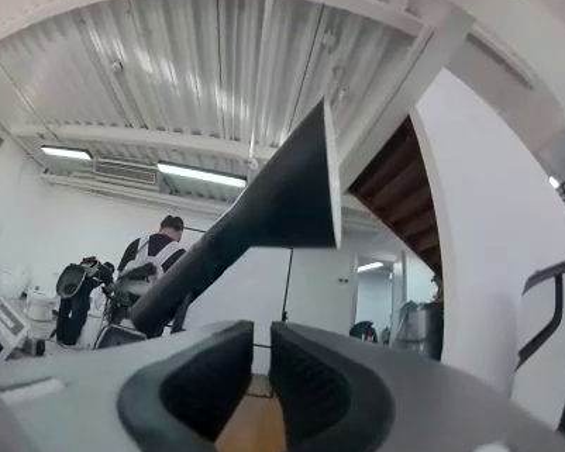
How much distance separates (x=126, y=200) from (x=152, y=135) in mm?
2017

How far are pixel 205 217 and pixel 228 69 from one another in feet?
8.652

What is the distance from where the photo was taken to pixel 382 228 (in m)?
3.618

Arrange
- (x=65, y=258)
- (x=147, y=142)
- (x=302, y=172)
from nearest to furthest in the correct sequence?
(x=302, y=172) < (x=147, y=142) < (x=65, y=258)

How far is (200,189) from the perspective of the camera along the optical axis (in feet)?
12.238

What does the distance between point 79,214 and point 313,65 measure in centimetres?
481.8

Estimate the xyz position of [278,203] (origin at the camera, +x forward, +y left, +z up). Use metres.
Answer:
(0.169, 0.003, 0.018)

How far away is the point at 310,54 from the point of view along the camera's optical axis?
4.613 feet

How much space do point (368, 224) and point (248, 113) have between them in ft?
8.485

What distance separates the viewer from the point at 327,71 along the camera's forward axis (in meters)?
1.530

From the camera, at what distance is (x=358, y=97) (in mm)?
1733

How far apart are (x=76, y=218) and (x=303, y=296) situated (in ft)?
15.524

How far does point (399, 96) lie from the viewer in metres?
1.386

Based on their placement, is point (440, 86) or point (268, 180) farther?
point (440, 86)

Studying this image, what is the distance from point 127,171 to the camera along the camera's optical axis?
113.72 inches

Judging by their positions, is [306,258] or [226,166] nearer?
[226,166]

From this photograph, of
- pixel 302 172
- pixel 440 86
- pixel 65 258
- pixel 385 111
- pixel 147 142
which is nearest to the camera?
pixel 302 172

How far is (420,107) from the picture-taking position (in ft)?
4.509

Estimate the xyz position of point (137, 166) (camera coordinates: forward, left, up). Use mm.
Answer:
(2864, 2302, 939)

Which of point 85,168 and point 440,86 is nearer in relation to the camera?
point 440,86

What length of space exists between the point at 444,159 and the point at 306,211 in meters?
1.465

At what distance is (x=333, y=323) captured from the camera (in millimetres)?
3642

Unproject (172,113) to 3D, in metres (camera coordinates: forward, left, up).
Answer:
(2.081, 1.256, 1.310)
